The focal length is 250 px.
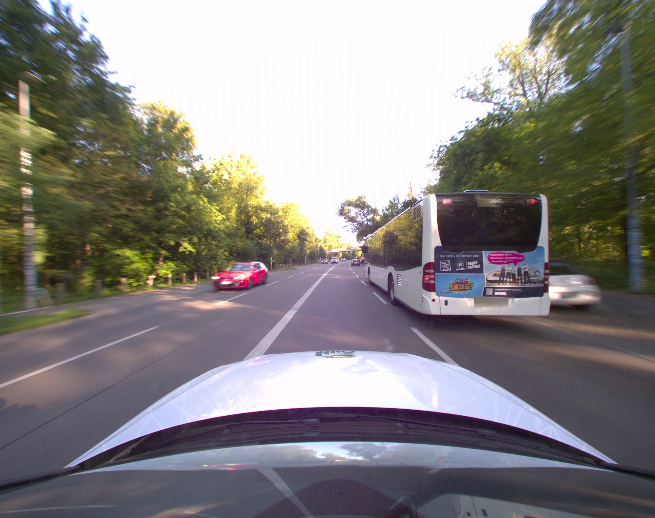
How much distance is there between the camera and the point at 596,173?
8.15m

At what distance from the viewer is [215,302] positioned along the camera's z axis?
9.07 m

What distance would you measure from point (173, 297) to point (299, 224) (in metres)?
59.7

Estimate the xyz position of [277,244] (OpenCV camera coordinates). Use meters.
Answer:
(-8.26, -1.92, 37.28)

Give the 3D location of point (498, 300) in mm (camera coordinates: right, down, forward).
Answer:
(2897, 738, 4272)

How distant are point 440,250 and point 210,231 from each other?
58.9 ft

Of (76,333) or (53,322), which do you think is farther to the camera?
(53,322)

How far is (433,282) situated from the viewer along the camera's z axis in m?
4.46

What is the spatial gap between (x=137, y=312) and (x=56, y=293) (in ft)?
27.2

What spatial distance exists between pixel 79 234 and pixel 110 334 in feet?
46.5

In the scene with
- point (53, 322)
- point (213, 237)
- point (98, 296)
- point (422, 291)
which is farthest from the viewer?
point (213, 237)

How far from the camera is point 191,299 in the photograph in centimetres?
1023

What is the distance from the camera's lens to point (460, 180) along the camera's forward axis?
11.7 feet

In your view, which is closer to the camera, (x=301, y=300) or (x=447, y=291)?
(x=447, y=291)

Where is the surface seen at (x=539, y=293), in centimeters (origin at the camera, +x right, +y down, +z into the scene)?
(359, 62, 424)

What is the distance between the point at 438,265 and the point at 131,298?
13.3 m

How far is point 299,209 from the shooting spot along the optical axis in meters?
64.4

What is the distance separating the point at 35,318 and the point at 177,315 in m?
3.57

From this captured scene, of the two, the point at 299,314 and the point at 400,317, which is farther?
the point at 299,314

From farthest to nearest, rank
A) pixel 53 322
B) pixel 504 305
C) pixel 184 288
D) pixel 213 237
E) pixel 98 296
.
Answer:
pixel 213 237, pixel 184 288, pixel 98 296, pixel 53 322, pixel 504 305

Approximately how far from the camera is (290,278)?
2013 centimetres

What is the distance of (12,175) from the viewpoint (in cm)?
598

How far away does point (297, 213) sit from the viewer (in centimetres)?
6384
